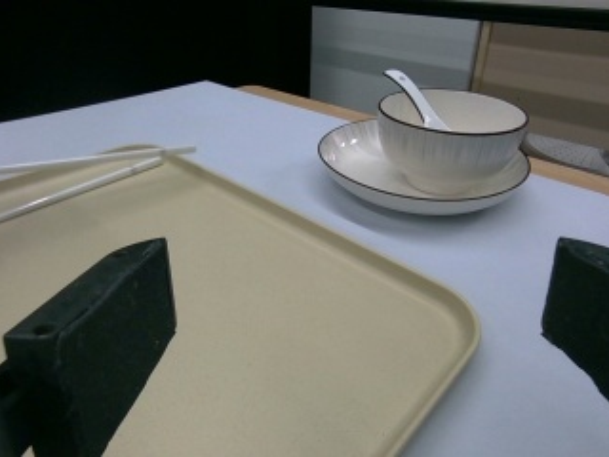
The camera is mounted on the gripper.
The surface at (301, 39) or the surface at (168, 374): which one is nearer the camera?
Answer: The surface at (168, 374).
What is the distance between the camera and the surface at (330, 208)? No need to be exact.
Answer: About 34 cm.
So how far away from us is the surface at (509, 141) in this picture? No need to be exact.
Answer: About 29 cm.
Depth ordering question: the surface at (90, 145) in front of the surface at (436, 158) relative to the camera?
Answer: No.
